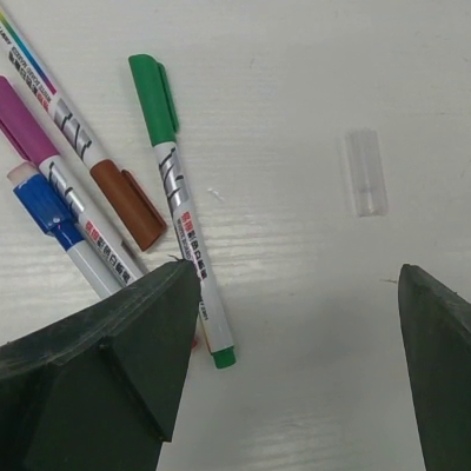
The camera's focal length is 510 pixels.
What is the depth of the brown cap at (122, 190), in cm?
21.5
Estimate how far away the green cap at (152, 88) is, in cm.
22.9
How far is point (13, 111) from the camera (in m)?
0.212
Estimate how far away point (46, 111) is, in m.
0.219
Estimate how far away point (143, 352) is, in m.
0.105
